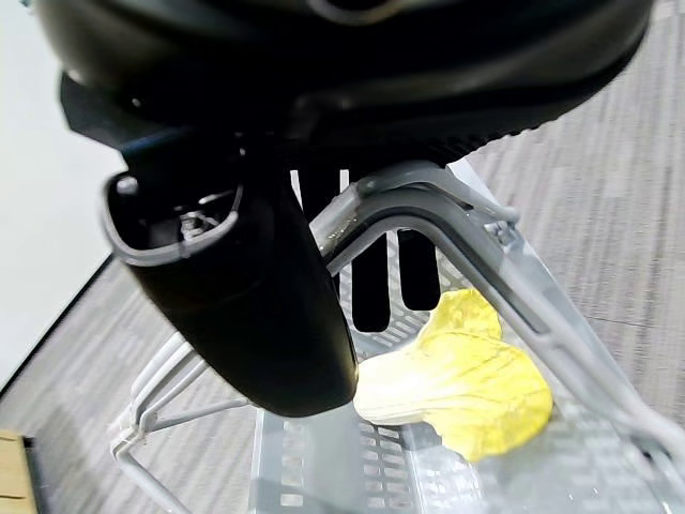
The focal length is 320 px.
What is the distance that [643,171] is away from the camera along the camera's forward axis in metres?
0.686

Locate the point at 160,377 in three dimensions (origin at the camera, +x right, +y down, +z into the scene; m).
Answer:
(-0.079, 0.048, 0.141)

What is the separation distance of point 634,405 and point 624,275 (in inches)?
26.82

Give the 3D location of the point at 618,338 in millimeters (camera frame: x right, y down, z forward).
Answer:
(482, 125, 561)

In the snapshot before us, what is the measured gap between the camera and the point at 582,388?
0.297 ft

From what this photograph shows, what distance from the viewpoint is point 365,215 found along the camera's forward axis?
81 mm

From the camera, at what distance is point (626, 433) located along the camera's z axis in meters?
0.099

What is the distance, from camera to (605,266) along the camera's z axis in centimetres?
63.2

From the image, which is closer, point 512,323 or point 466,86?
point 466,86

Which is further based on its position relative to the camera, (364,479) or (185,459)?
(185,459)

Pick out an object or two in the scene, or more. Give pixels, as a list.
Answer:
- handle [429, 213]

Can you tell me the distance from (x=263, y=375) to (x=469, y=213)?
6.3 cm

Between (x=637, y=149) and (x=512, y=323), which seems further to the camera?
(x=637, y=149)

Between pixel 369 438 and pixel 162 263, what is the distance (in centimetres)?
34.1

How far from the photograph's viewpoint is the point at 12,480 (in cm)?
120.8

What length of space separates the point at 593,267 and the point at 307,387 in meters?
0.762

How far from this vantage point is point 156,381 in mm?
144

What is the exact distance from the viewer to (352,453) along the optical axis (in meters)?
0.319
